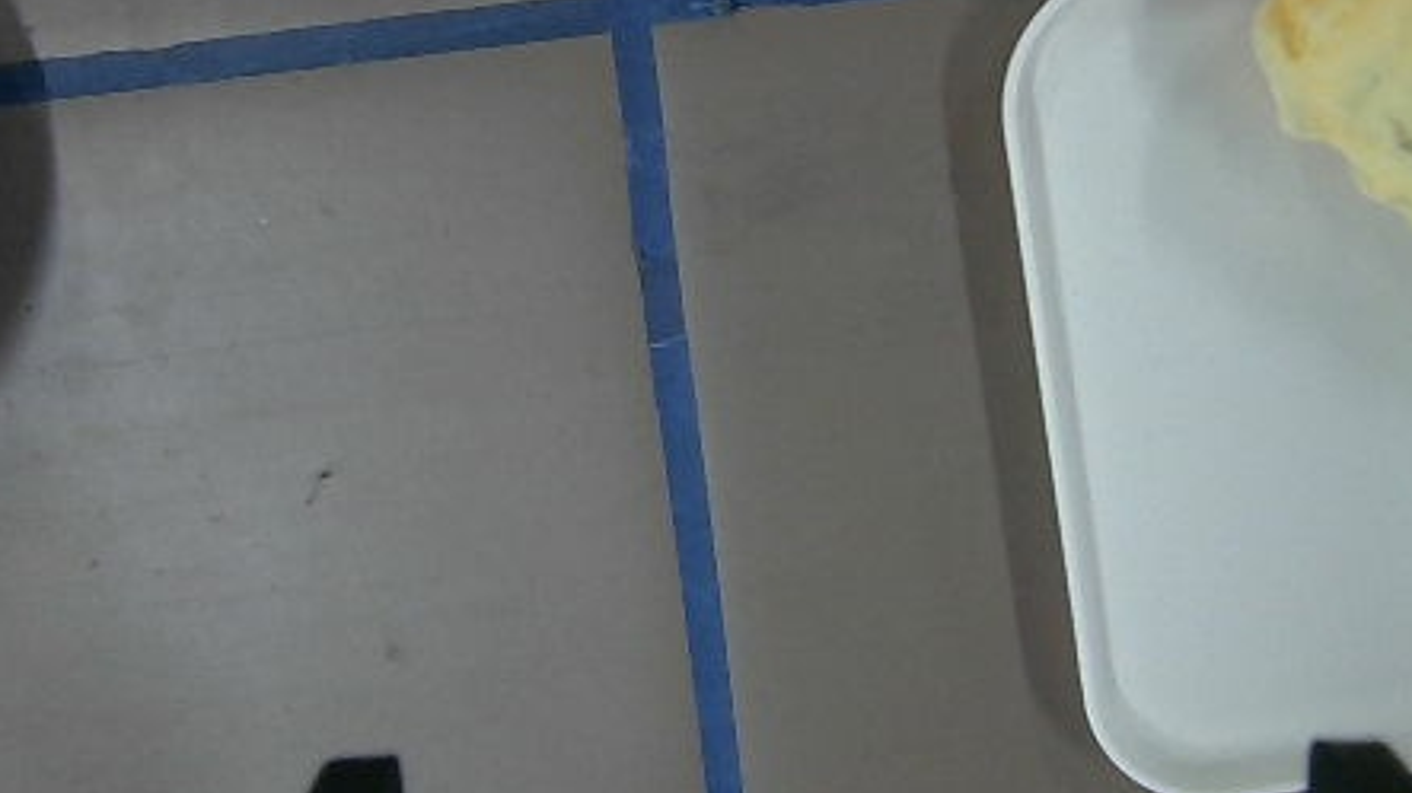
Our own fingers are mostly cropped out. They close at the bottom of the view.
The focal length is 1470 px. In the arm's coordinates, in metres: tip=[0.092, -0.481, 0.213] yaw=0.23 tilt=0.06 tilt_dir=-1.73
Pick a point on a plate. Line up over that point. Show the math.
Plate: at (1378, 501)
Where the gripper would land: (805, 349)
Error right in the image ≈ 0.147 m
Error up in the image ≈ -0.043 m
Image right, in the arm's axes = (cos(yaw), sin(yaw)) = (cos(0.23), sin(0.23)) = (0.974, 0.228)
Image up, in the arm's axes = (-sin(yaw), cos(yaw)) = (-0.228, 0.974)
Move = error right · image right + error up · image up = 0.147 · (0.974, 0.228) + (-0.043) · (-0.228, 0.974) = (0.153, -0.008) m
Target = tip + move = (0.092, -0.481) + (0.153, -0.008) = (0.245, -0.489) m
Distance to move = √(0.153² + (-0.008)²) = 0.153 m
Already lined up (within 0.02 m)? 0.153 ≥ 0.02, so no
